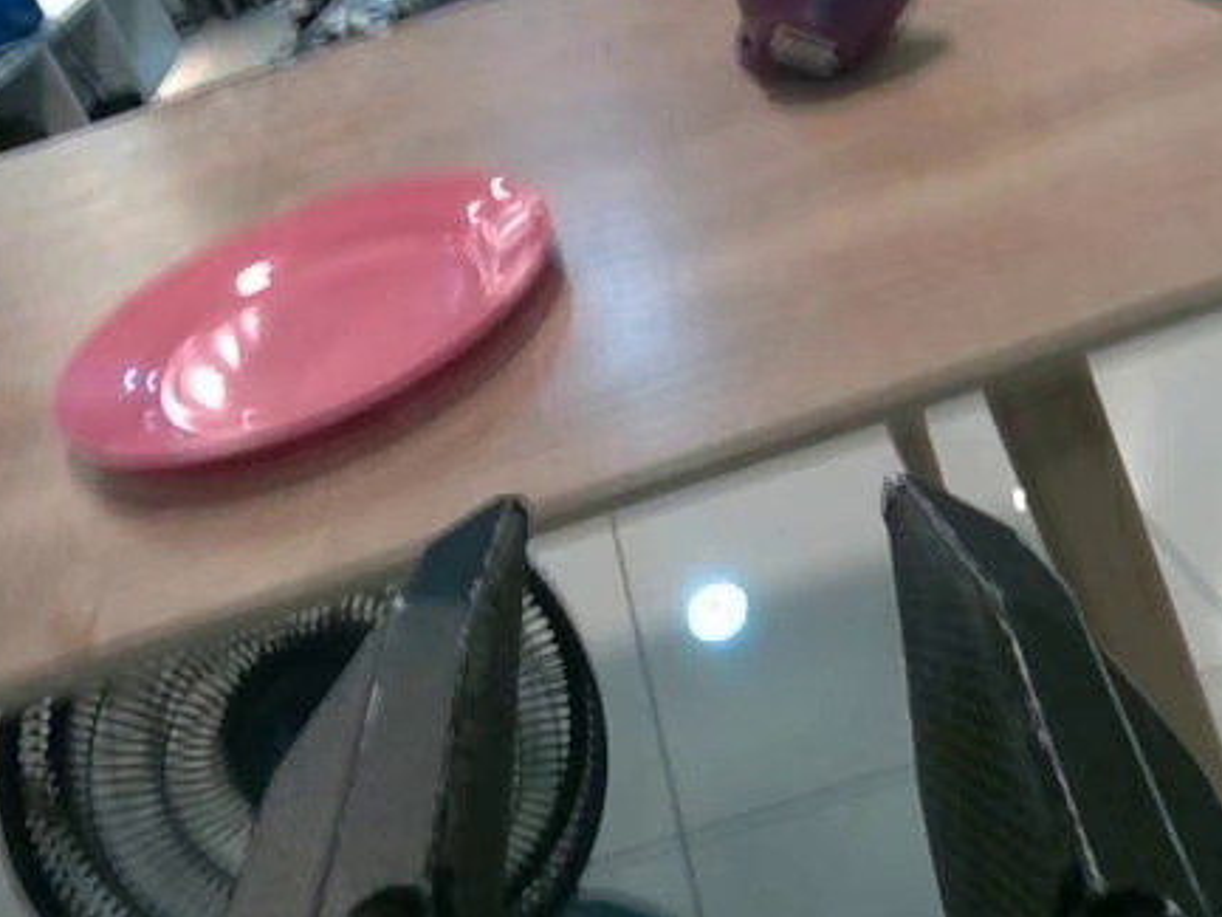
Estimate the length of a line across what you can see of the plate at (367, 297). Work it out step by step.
Actual size: about 20.4 cm
Endpoints: (59, 425), (549, 222)
Apparent size = sqrt((549 - 59)^2 + (425 - 222)^2) = 530 px
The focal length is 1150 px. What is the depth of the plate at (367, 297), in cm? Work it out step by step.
Depth = focal length * actual size / apparent size = 1150 * 20.4 / 530 = 44.3 cm
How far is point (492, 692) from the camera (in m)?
0.081
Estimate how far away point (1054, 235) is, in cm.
36.6
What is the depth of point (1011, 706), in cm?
7.6
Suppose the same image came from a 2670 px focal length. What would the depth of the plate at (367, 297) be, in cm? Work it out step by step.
Depth = focal length * actual size / apparent size = 2670 * 20.4 / 530 = 102.8 cm
